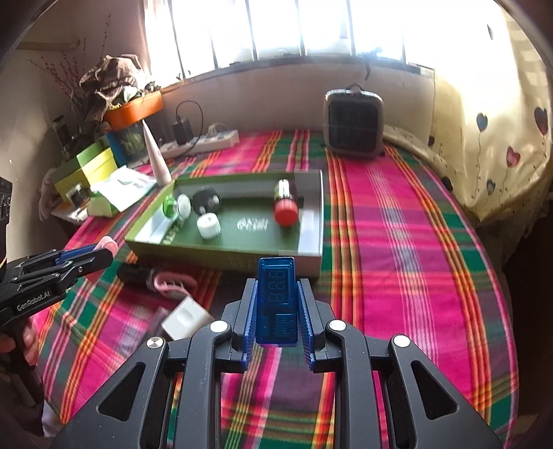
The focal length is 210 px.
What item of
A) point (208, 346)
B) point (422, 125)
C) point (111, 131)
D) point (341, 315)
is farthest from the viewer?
point (111, 131)

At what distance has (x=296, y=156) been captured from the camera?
0.41 m

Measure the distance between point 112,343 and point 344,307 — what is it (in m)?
0.25

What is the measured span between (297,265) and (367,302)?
7.3 cm

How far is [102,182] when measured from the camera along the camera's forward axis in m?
0.33

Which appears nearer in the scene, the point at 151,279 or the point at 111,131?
the point at 151,279

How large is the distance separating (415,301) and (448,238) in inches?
4.52

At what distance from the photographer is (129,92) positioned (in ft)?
1.56

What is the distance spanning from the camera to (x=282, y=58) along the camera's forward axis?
1.458 ft

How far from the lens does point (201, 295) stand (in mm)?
201

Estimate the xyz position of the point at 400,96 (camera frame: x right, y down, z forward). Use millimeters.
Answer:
(335, -363, 409)

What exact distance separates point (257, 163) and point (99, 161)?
545 millimetres

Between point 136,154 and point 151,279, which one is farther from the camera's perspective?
point 136,154

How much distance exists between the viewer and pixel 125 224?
319mm

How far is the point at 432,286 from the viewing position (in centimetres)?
16.8

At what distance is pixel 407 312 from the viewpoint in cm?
15.7

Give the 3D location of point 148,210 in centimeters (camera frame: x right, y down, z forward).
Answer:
(-18.4, -3.1, 27.0)

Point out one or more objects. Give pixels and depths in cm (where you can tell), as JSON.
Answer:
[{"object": "white charger", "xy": [185, 318], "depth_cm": 16.2}, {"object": "curtain", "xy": [501, 138]}, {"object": "blue USB meter", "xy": [277, 301], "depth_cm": 11.5}]
